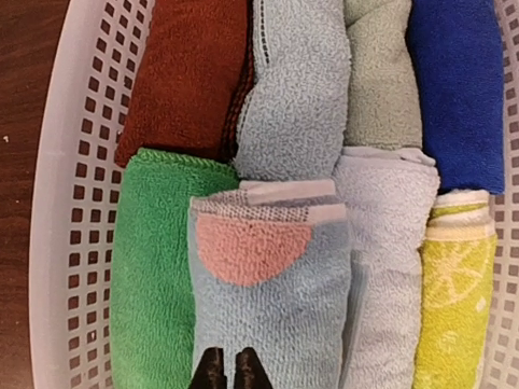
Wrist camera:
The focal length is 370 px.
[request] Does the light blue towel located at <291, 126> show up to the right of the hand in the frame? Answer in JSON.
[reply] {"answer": true}
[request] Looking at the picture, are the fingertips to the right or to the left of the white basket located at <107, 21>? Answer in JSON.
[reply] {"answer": "right"}
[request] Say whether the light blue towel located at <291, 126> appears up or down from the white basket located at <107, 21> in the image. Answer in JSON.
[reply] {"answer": "down"}
